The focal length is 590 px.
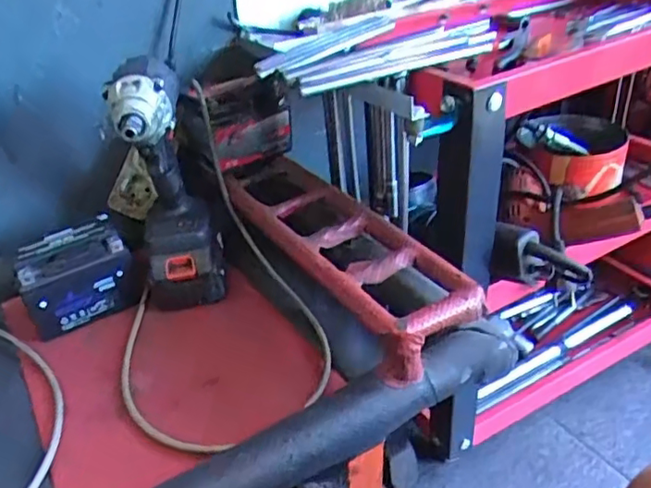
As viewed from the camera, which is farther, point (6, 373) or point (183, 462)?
point (6, 373)

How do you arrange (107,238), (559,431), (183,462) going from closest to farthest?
(183,462), (107,238), (559,431)

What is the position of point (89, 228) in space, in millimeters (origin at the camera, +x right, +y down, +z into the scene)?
(-250, -16, 627)

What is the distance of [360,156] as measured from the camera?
2.186 feet

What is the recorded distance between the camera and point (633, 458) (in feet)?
2.662

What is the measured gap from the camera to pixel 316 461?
0.433 m

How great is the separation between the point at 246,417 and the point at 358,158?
315 millimetres

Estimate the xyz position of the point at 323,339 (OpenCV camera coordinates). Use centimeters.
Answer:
(-0.2, 9.2, 56.9)

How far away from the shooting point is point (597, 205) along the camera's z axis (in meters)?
0.658

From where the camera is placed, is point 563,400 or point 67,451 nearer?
point 67,451

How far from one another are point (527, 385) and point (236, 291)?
460 millimetres

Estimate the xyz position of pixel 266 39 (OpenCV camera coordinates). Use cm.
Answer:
(-7.2, -25.1, 72.6)

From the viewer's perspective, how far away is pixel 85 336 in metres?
0.604

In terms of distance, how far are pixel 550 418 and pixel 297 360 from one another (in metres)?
0.516

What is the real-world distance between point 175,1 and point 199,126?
13.8 cm

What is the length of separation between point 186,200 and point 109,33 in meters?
0.203

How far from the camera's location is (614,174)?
815 millimetres

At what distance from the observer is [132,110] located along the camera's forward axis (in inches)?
19.73

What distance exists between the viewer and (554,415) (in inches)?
34.84

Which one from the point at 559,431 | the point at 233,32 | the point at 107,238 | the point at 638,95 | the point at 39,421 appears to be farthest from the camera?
the point at 638,95

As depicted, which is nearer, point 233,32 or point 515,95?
point 515,95

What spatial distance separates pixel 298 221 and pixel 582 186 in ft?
1.363

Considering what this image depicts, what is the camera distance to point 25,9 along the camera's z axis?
0.605 metres
